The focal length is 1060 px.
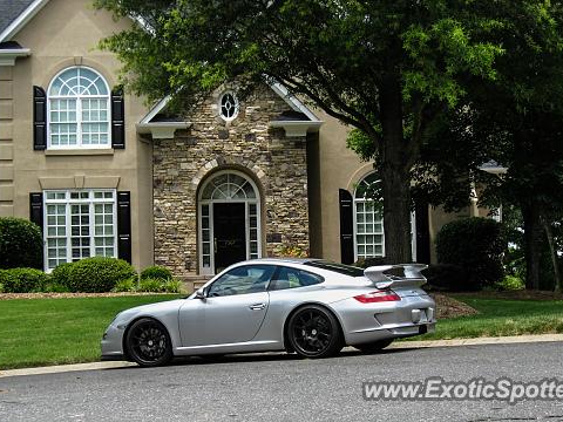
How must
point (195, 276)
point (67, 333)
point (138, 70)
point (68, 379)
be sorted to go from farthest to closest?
1. point (195, 276)
2. point (138, 70)
3. point (67, 333)
4. point (68, 379)

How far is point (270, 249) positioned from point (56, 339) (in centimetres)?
1161

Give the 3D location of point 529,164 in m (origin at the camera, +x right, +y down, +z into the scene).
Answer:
(5.77, -1.08, 24.70)

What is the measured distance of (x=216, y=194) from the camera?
2912cm

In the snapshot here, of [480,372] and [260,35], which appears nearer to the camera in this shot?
[480,372]

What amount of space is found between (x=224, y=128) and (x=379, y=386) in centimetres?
1961

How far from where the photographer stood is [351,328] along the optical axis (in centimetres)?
1233

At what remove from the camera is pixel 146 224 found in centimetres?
2851

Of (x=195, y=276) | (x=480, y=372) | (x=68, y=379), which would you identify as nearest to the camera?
(x=480, y=372)

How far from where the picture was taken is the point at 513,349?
12.1 m

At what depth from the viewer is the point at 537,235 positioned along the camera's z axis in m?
27.4

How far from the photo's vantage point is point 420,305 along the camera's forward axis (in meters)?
12.9

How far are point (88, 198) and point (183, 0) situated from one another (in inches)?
407

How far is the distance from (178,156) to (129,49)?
665cm

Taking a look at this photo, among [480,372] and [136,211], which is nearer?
[480,372]

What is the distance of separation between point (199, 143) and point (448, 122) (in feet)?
23.2

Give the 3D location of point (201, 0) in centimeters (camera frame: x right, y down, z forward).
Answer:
(-147, -384, 1930)

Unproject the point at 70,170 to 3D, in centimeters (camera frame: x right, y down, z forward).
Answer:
(-566, -109, 2843)

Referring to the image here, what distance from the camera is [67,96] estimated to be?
28.4 meters

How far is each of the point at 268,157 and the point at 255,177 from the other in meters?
0.68

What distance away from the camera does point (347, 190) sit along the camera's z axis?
2936cm

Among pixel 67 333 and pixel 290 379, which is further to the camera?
pixel 67 333

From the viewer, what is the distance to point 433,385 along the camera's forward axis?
30.3 feet
